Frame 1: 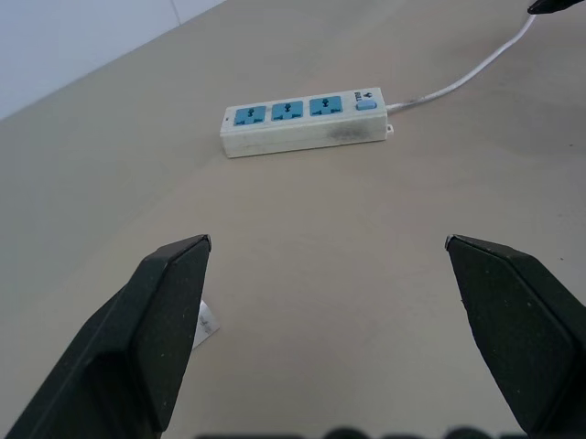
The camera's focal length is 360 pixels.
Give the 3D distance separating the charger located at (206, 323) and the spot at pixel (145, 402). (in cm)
20.7 cm
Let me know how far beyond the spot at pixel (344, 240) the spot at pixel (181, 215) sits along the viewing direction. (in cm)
4.9 cm
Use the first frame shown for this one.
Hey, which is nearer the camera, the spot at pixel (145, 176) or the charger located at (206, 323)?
the charger located at (206, 323)
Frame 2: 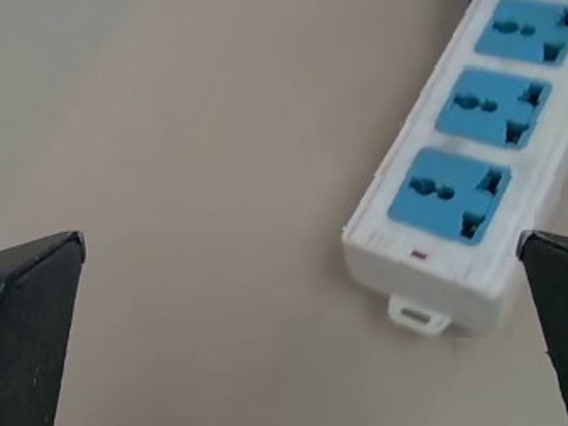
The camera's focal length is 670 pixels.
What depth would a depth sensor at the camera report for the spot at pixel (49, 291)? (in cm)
8.5 cm
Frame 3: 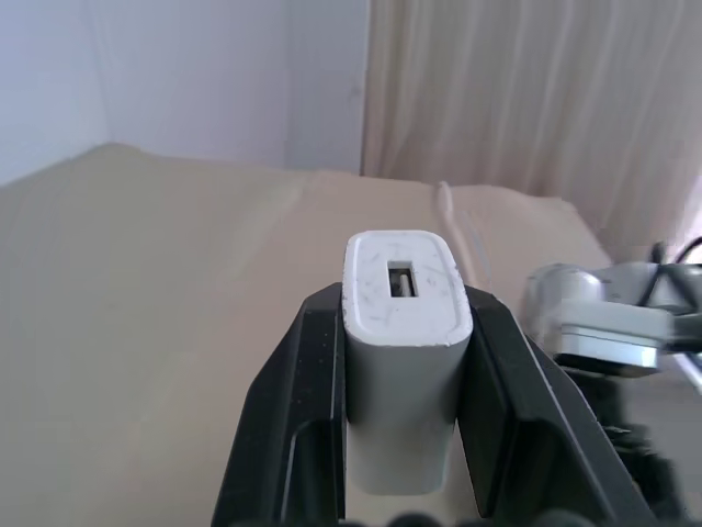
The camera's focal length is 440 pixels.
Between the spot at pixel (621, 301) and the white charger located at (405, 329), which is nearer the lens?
the white charger located at (405, 329)
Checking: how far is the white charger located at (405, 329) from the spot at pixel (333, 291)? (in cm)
2.2 cm
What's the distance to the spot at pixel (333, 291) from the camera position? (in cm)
8.8 cm
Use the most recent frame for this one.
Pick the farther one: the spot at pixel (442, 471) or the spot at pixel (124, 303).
the spot at pixel (124, 303)
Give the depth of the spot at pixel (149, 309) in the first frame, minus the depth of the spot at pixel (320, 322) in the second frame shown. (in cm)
-20.4 cm
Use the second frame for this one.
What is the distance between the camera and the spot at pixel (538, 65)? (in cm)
26.1 cm
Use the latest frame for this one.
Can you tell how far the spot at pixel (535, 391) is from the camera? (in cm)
6.3 cm
